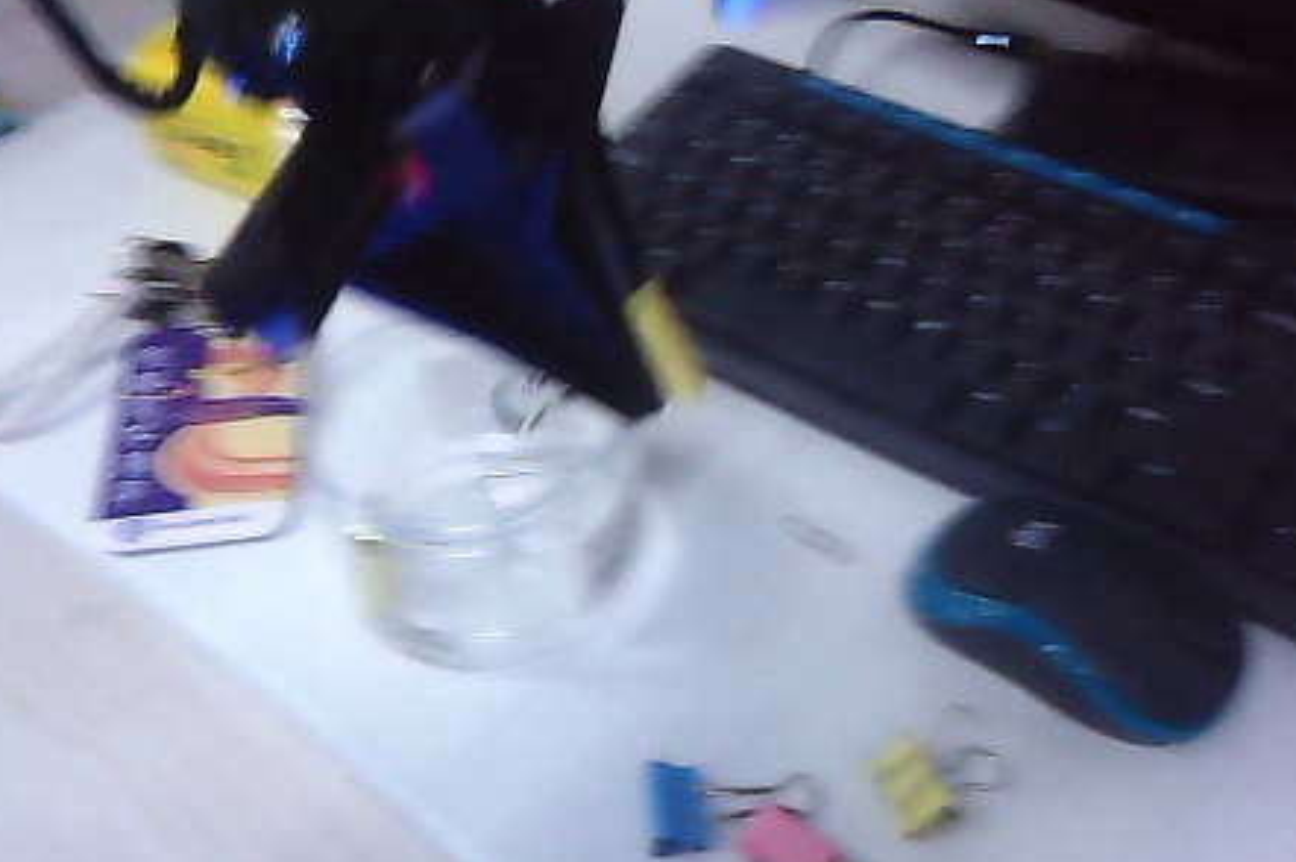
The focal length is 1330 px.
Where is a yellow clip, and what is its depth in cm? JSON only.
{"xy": [913, 781], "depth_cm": 36.7}
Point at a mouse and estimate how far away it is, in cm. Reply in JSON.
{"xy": [1054, 596], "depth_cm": 37.1}
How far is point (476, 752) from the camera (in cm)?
39.6
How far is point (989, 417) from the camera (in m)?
0.434
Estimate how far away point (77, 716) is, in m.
0.487
